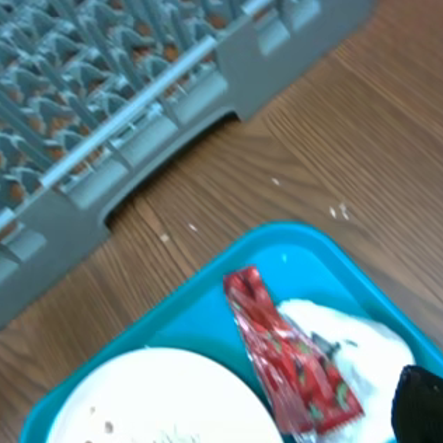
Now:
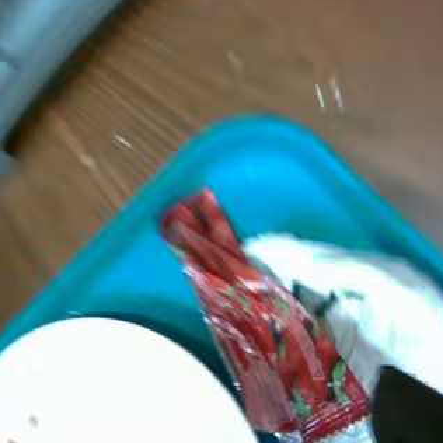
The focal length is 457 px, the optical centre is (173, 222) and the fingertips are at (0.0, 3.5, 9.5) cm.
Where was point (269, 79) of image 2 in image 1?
[298, 195]
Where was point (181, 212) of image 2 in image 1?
[234, 280]
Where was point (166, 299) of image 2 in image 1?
[218, 342]
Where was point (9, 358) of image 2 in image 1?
[103, 371]
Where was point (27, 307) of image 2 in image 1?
[112, 340]
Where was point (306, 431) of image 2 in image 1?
[319, 426]
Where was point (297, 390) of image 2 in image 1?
[313, 404]
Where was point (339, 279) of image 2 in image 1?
[343, 332]
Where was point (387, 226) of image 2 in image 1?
[375, 301]
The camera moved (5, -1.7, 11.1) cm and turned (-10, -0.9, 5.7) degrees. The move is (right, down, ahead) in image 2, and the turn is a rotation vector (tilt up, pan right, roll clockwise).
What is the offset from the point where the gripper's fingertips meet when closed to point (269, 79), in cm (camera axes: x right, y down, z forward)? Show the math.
Match in image 1: (298, 195)
Lens distortion: small
Corrected for the turn = (298, 195) rotated by (10, 0.9, -5.7) degrees = (302, 100)
Shift in x = 302 - 269 = 33 px
Pixels from centre = 302 - 173 = 129 px
Depth = (focal length * move right - pixels from centre * move ahead) / shift = (457 * 5 - 129 * 11.1) / 33 = (2285 - 1431.9) / 33 = 853.1 / 33 = 25.9 cm
Right of the camera = (x - centre x) * depth / focal length = (269 - 173) * 25.9 / 457 = 5.4 cm
Down from the camera = (y - centre y) * depth / focal length = (79 - 222) * 25.9 / 457 = -8.1 cm
Offset = (right, down, depth) - fingertips = (5.4, -8.1, 25.9) - (0.0, 3.5, 9.5) = (5.4, -11.6, 16.4) cm
Would closing now pinch that exact spot? no
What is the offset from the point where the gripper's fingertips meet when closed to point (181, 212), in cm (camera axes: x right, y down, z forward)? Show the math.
Match in image 1: (234, 280)
Lens distortion: small
Corrected for the turn = (234, 280) rotated by (10, 0.9, -5.7) degrees = (242, 193)
Shift in x = 242 - 181 = 61 px
Pixels from centre = 242 - 173 = 69 px
Depth = (focal length * move right - pixels from centre * move ahead) / shift = (457 * 5 - 69 * 11.1) / 61 = (2285 - 765.9) / 61 = 1519.1 / 61 = 24.9 cm
Right of the camera = (x - centre x) * depth / focal length = (181 - 173) * 24.9 / 457 = 0.4 cm
Down from the camera = (y - centre y) * depth / focal length = (212 - 222) * 24.9 / 457 = -0.5 cm
Offset = (right, down, depth) - fingertips = (0.4, -0.5, 24.9) - (0.0, 3.5, 9.5) = (0.4, -4.0, 15.4) cm
Would closing now pinch that exact spot? no
